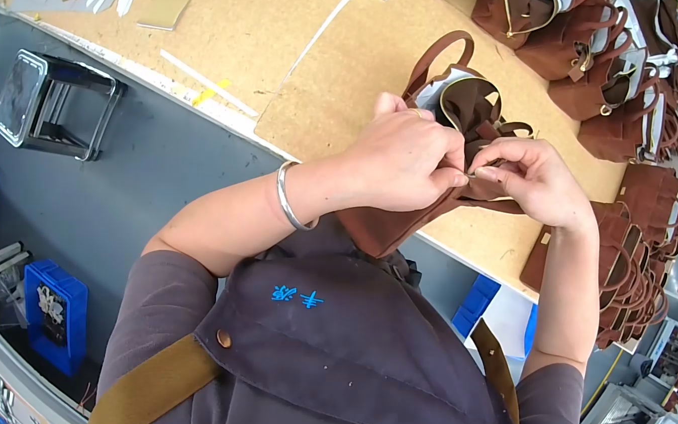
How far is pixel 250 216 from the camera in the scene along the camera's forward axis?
24.0 centimetres

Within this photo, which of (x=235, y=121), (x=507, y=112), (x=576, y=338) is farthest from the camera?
(x=507, y=112)

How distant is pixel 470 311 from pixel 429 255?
1.128 ft

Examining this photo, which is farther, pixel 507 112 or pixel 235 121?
pixel 507 112

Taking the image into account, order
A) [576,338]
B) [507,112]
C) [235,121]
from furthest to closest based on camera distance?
[507,112] > [235,121] > [576,338]

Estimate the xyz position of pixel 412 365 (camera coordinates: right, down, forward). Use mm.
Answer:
(51, 112, 203)

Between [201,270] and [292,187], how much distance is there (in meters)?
0.11

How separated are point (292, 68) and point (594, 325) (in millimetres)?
572

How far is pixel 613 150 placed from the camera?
507 mm

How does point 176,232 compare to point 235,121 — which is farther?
point 235,121

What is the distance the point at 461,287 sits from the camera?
1.45 m

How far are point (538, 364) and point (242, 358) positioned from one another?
11.89 inches

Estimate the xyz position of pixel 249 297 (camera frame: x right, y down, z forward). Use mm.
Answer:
(-66, 60, 214)

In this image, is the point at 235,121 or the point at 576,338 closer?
the point at 576,338

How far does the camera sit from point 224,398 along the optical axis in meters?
0.14

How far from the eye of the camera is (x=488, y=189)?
0.26 m

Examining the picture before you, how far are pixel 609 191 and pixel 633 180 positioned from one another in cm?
9.6

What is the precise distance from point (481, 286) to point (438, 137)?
1.42 m

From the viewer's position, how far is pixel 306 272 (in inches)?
10.29

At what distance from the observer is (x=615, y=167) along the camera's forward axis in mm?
647

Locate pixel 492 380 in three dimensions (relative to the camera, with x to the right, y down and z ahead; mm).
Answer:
(146, 167, 246)

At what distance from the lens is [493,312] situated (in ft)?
3.85

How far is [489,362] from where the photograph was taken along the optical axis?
0.27m
